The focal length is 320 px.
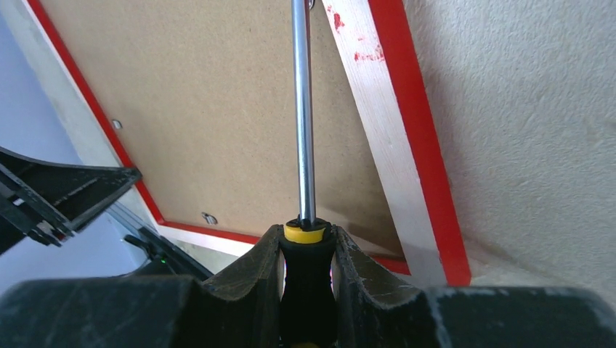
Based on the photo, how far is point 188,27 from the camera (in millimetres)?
168

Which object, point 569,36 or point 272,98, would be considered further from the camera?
point 272,98

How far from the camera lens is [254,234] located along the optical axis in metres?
0.242

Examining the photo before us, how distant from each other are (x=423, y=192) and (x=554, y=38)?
0.058 m

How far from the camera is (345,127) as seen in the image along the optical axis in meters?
0.140

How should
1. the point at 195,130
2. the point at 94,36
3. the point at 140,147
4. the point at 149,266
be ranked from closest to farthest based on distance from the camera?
the point at 195,130
the point at 94,36
the point at 140,147
the point at 149,266

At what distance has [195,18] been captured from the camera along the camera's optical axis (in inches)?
6.33

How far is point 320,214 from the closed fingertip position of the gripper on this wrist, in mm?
35

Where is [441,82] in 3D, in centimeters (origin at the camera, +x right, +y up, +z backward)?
(4.3, 3.2, -10.5)

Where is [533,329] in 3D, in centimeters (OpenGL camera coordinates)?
(2.2, -1.5, -3.1)

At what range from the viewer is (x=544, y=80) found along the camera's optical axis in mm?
87

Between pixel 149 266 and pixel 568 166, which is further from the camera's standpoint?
pixel 149 266

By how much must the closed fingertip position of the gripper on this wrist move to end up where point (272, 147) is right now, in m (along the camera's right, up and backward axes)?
(-0.021, 0.043, -0.026)

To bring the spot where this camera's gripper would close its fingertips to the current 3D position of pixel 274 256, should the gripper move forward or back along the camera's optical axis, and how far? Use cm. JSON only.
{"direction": "back", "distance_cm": 4.8}

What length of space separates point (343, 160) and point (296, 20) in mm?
65

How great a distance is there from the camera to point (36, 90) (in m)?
0.504

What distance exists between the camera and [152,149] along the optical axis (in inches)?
11.20

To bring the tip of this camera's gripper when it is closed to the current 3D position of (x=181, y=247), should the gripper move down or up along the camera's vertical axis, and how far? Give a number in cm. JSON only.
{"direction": "down", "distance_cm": 6.3}

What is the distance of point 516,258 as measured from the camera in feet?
0.385

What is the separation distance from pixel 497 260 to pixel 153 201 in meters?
0.349

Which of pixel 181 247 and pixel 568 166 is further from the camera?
pixel 181 247

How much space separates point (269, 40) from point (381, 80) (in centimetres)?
6.2

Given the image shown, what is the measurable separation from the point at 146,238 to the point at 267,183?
369 mm

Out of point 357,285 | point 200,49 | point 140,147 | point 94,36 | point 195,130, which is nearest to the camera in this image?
point 357,285

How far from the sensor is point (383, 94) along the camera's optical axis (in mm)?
105

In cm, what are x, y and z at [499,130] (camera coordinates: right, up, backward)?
(6.0, 1.5, -10.1)

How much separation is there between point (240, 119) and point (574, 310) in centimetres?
17.0
